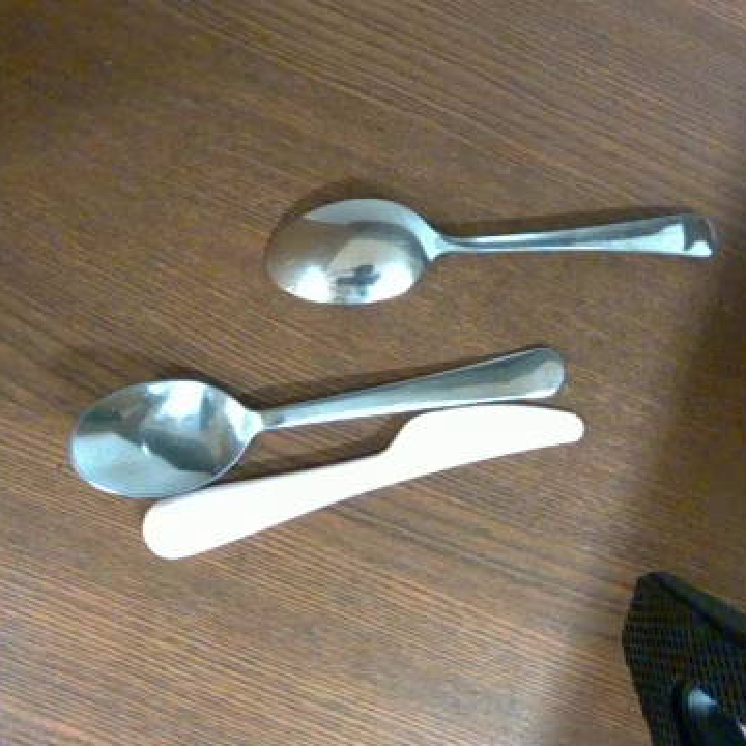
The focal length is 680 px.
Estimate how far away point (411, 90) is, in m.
0.286
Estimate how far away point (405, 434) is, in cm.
26.3
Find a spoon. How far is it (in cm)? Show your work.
Location: (349, 255)
Opposite edges: (268, 251), (711, 251)
Size in the image = 711 - 268 = 443 px
Physical size ≈ 19.0 cm
Depth = focal length · physical size / size in the image = 680 · 19.0 / 443 = 29.2 cm
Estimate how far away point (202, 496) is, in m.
0.251
